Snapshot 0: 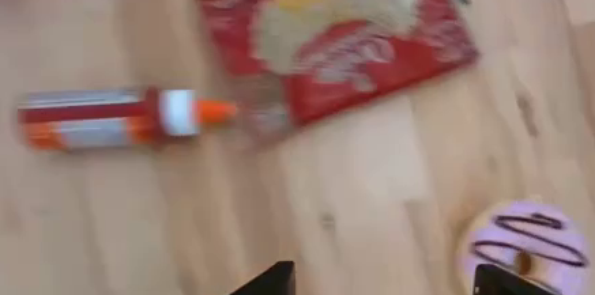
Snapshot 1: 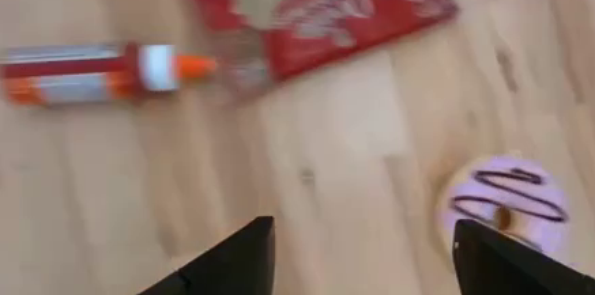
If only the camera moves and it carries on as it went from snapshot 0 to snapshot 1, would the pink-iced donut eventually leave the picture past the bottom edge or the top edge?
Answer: the top edge
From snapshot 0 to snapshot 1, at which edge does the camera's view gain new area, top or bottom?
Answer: bottom
